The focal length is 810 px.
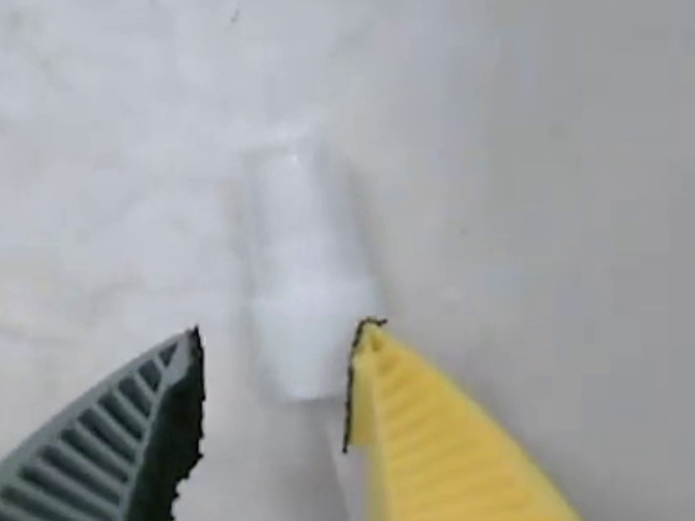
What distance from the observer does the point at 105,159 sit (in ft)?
0.52

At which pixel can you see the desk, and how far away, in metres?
(553, 13), 0.150 metres

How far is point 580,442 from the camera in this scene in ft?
0.52

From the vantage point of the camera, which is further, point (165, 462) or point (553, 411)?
point (553, 411)

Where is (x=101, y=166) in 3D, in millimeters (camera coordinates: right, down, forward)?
(-49, -19, 158)

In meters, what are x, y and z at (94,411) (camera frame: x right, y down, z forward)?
(-0.033, 0.020, 0.106)

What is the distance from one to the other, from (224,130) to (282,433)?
61 mm

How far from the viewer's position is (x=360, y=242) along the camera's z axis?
0.508 ft

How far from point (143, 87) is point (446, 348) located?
0.08 m

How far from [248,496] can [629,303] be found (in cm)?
8.1

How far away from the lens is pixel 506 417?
158mm

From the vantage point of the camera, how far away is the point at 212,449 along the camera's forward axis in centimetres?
16.3

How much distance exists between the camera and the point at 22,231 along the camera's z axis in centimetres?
16.0

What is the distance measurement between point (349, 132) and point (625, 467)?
80 mm

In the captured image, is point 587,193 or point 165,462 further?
point 587,193

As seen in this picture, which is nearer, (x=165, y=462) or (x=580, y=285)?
(x=165, y=462)

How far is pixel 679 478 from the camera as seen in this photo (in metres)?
0.16

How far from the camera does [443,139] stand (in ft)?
0.50
